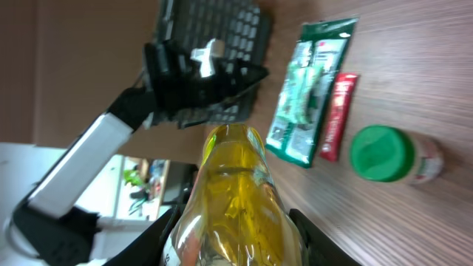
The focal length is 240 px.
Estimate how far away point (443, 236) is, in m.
0.27
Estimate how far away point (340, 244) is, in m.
0.39
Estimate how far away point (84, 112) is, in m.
0.88
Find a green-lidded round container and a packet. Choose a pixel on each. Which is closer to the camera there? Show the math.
Green-lidded round container: at (383, 148), depth ≈ 26.1 cm
Packet: at (293, 137), depth ≈ 50.3 cm
Compare the depths: 26.1 < 50.3
Closer to the camera: green-lidded round container
